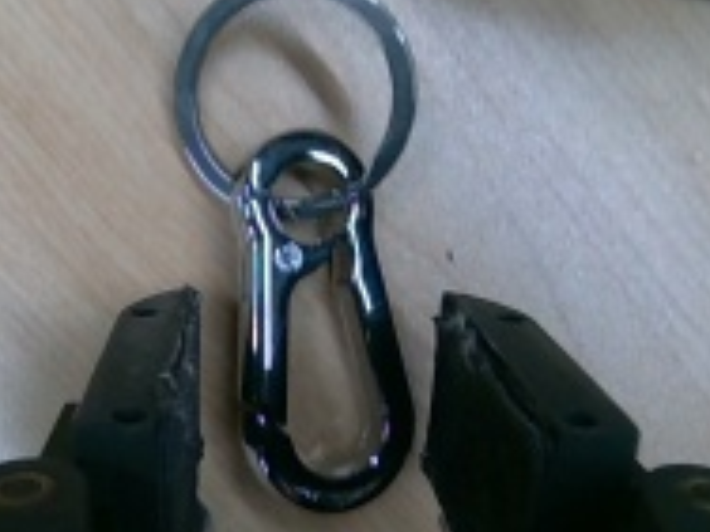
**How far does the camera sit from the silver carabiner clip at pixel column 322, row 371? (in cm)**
Roughly 10.9 centimetres.

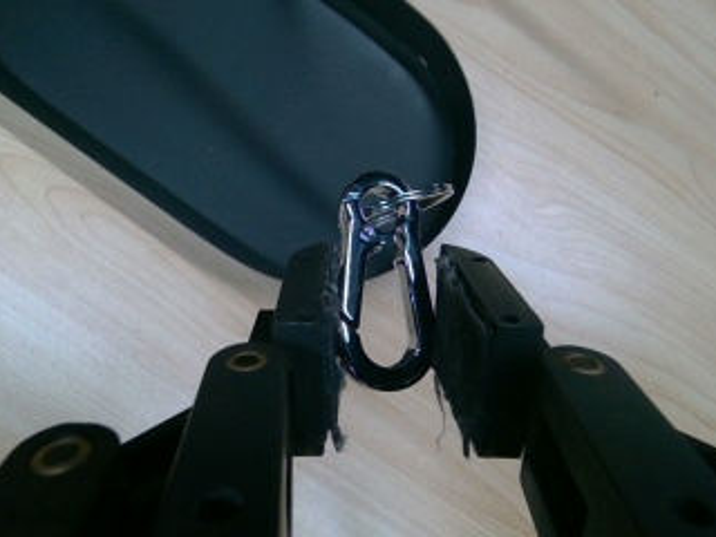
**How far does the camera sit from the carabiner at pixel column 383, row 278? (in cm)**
Roughly 26.4 centimetres.

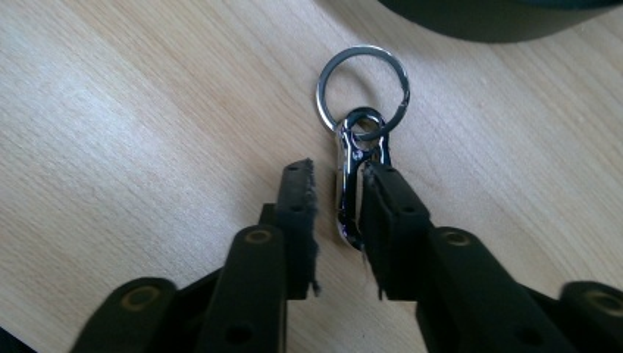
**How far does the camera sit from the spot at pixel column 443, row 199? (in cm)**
Roughly 11.8 centimetres.

